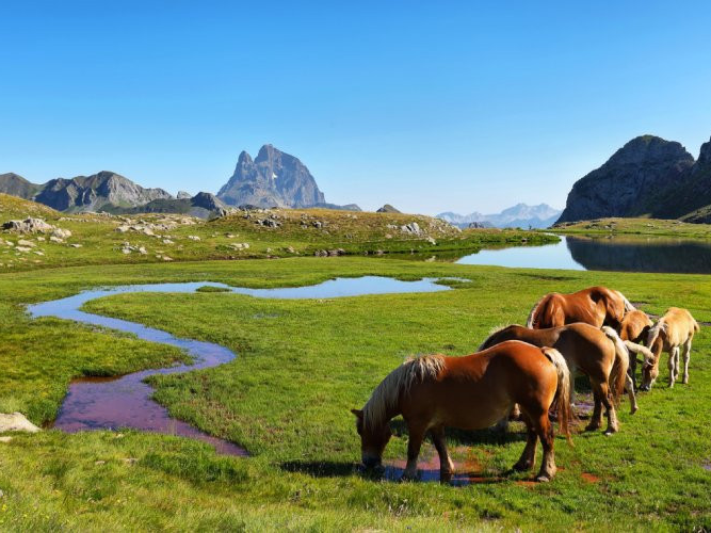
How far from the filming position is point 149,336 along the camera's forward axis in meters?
26.3

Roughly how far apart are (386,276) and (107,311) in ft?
111

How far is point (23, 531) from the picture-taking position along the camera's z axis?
5220 millimetres

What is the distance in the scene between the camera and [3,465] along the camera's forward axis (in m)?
8.44

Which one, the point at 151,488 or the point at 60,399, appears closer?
the point at 151,488

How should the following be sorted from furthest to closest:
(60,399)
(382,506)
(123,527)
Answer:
1. (60,399)
2. (382,506)
3. (123,527)

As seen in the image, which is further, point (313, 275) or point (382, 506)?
point (313, 275)

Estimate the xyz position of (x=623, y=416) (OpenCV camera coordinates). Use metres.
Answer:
(8.75, 4.91, 13.69)

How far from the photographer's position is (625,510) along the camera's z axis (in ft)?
29.2

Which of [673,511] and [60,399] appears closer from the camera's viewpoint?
[673,511]

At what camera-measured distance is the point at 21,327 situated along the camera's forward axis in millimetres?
26192

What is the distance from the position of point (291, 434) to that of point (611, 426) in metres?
9.60

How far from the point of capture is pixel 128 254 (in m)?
73.5

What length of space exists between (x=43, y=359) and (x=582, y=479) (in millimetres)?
22423

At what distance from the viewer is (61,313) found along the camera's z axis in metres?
32.3

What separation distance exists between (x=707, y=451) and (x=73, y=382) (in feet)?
74.8

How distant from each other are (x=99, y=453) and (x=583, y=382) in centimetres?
1725

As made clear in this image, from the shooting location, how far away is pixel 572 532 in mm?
7977

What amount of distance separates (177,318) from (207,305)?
4586mm

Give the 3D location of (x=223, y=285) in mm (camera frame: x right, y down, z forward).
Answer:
(-14801, 2136, 48495)

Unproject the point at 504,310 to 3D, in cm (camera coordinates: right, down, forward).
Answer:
(1117, 333, 3161)

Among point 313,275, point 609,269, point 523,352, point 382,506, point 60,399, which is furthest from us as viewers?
point 609,269

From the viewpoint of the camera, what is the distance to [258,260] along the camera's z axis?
73943 mm
